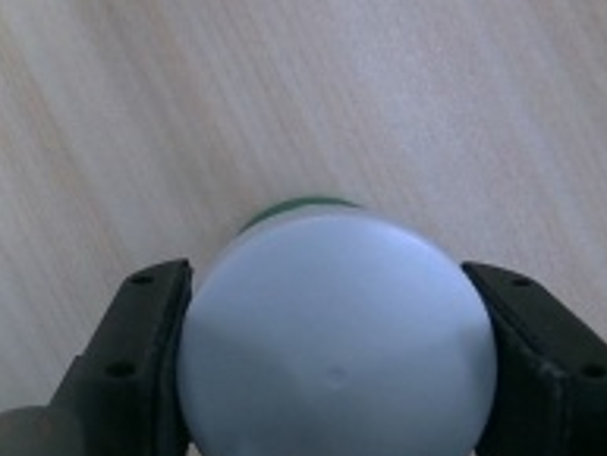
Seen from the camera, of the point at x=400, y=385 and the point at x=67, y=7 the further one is the point at x=67, y=7.
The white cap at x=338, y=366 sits 82 millimetres from the camera.
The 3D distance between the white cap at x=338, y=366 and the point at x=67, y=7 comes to 94 millimetres.
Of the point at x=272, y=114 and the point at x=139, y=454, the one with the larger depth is the point at x=272, y=114.
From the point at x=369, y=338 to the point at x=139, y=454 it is 30 millimetres.
